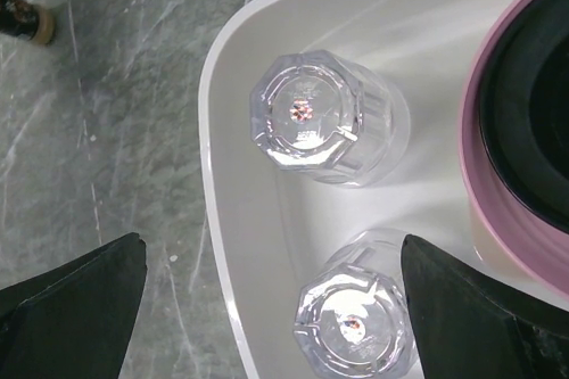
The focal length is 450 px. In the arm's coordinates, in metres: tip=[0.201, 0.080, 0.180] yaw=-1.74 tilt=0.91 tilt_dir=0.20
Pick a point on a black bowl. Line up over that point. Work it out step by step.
Black bowl: at (561, 87)
Going straight down, the gripper lands at: (391, 203)
Error right in the image ≈ 0.096 m
Error up in the image ≈ 0.067 m
Image right, in the arm's axes = (cos(yaw), sin(yaw)) = (cos(-1.74), sin(-1.74)) = (-0.168, -0.986)
Image up, in the arm's axes = (-sin(yaw), cos(yaw)) = (0.986, -0.168)
Move = error right · image right + error up · image up = 0.096 · (-0.168, -0.986) + 0.067 · (0.986, -0.168) = (0.050, -0.106) m
Target = tip + move = (0.201, 0.080) + (0.050, -0.106) = (0.251, -0.026) m
Distance to move = √(0.050² + (-0.106)²) = 0.117 m
Lined up to begin with (within 0.02 m)? 0.117 ≥ 0.02, so no
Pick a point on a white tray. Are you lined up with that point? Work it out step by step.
White tray: at (407, 5)
Going straight down, the gripper lands at: (391, 203)
Error right in the image ≈ 0.013 m
Error up in the image ≈ 0.125 m
Image right, in the arm's axes = (cos(yaw), sin(yaw)) = (cos(-1.74), sin(-1.74)) = (-0.168, -0.986)
Image up, in the arm's axes = (-sin(yaw), cos(yaw)) = (0.986, -0.168)
Move = error right · image right + error up · image up = 0.013 · (-0.168, -0.986) + 0.125 · (0.986, -0.168) = (0.121, -0.034) m
Target = tip + move = (0.201, 0.080) + (0.121, -0.034) = (0.322, 0.046) m
Distance to move = √(0.121² + (-0.034)²) = 0.126 m
Lined up (within 0.02 m)? 0.126 ≥ 0.02, so no
